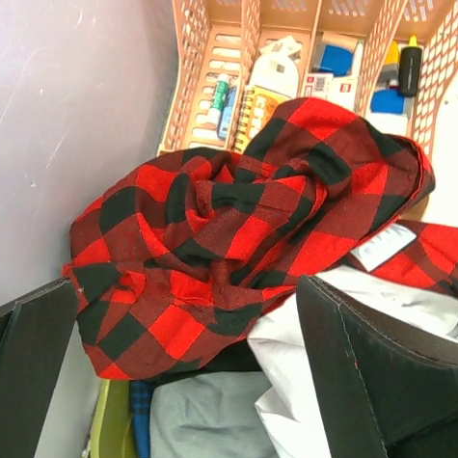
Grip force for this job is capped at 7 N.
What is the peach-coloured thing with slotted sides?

A divided plastic basket

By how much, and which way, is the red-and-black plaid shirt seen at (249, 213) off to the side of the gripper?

4.1 cm right

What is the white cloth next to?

The white cloth is next to the red-and-black checked fabric.

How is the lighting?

Bright, slightly washed out

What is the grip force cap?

The grip force is capped at 7 N.

